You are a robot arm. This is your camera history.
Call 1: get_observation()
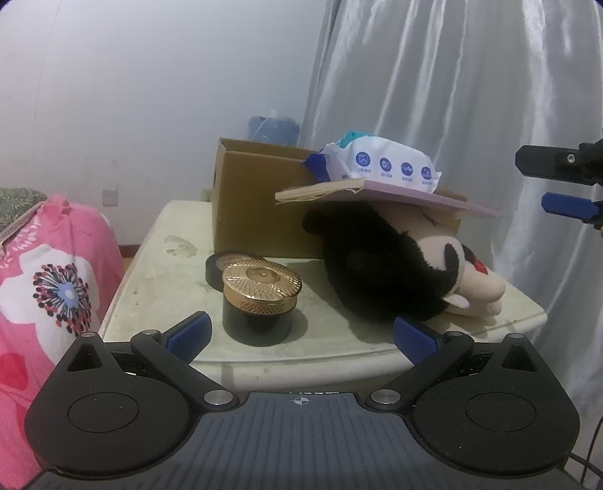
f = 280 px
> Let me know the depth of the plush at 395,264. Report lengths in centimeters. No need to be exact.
19 centimetres.
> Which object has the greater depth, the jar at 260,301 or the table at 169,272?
The table.
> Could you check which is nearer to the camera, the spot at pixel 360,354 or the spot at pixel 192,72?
The spot at pixel 360,354.
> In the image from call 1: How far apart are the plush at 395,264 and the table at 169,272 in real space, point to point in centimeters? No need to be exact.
20 centimetres.
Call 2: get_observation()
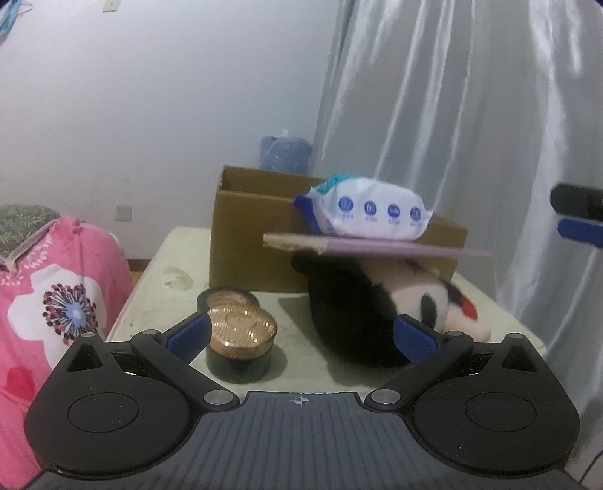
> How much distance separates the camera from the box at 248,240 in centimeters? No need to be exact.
30 centimetres.
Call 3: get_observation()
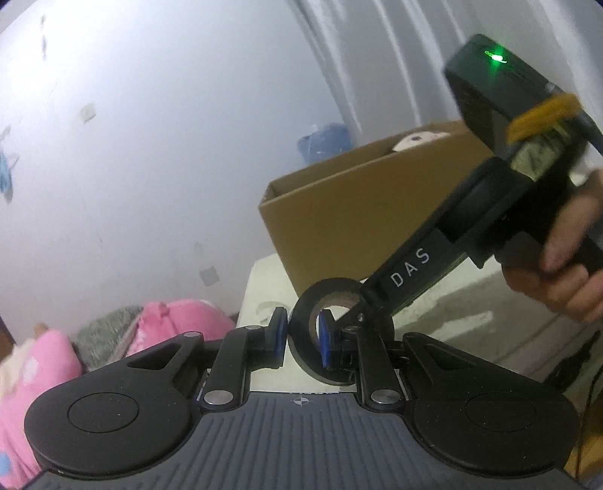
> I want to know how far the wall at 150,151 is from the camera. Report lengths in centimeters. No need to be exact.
114 centimetres.
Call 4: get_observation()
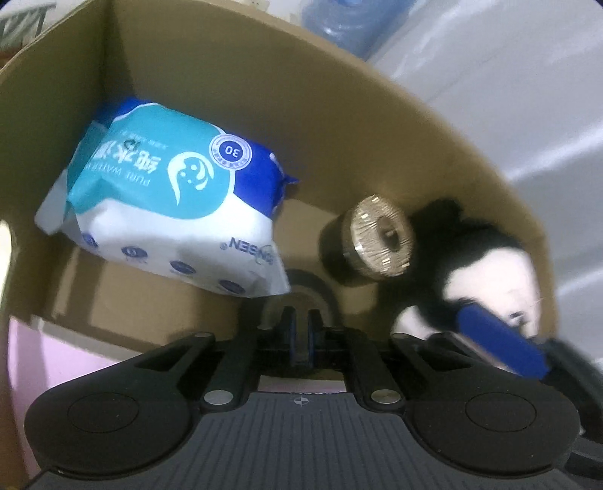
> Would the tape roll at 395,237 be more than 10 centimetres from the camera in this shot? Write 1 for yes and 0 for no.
1
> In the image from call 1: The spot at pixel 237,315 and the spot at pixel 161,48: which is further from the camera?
The spot at pixel 161,48.
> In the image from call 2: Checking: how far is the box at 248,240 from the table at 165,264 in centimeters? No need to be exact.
13 centimetres.
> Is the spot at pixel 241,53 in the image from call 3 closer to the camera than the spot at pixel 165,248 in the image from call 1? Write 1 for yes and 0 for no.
0
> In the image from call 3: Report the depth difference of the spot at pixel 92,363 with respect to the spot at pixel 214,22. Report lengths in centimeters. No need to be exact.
-57 centimetres.
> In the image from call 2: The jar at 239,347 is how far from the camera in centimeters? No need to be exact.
18 centimetres.
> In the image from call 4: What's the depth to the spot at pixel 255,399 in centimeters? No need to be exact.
6 centimetres.
